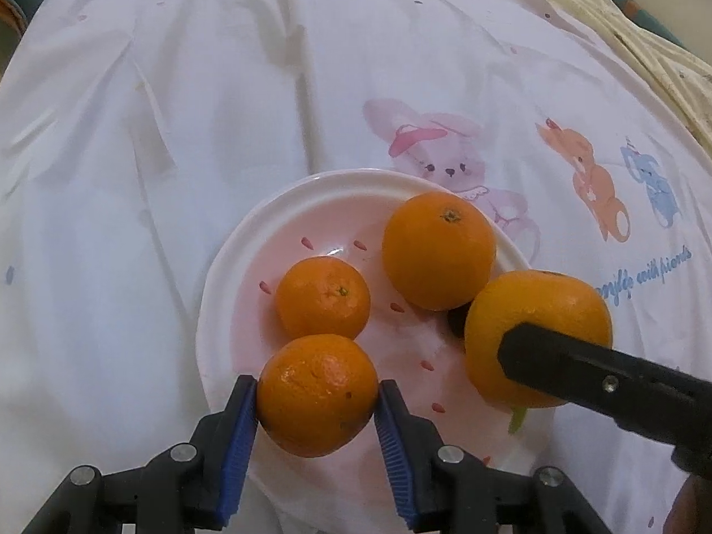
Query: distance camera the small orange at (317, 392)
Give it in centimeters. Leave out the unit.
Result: 10.3
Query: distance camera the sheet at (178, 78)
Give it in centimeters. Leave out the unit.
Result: 21.3
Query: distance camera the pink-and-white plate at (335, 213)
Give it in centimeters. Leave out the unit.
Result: 19.2
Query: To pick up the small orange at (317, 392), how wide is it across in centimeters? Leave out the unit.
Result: 4.2
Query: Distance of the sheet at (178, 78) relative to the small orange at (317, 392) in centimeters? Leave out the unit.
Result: 24.9
